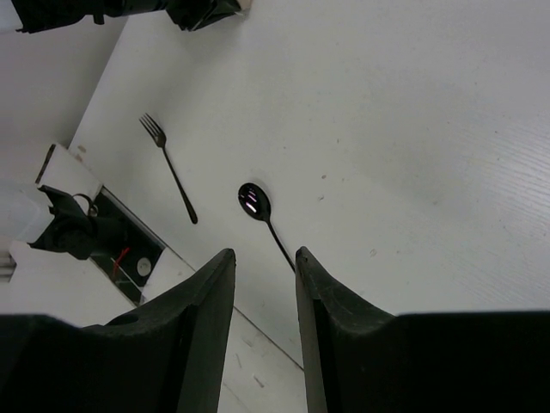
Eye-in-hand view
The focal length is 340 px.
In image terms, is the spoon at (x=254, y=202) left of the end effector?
yes
